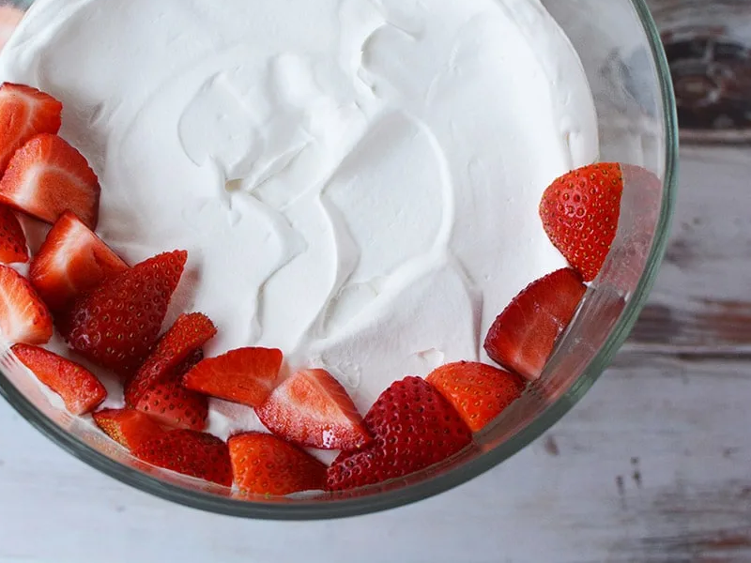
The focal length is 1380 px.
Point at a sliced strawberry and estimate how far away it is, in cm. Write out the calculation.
Pixel: (126, 313)
Endpoints: (86, 357), (181, 251)
Size in pixels = √((181 − 86)² + (357 − 251)²) = 142 px
True size ≈ 3.9 cm
Depth = focal length × true size / size in pixels = 1380 × 3.9 / 142 = 37.9 cm
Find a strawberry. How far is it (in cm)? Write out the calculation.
Pixel: (403, 436)
Endpoints: (328, 487), (450, 404)
Size in pixels = √((450 − 328)² + (487 − 404)²) = 148 px
True size ≈ 3.9 cm
Depth = focal length × true size / size in pixels = 1380 × 3.9 / 148 = 36.4 cm
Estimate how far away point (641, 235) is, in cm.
38.1
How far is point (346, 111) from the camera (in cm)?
39.0
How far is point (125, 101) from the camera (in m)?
0.391
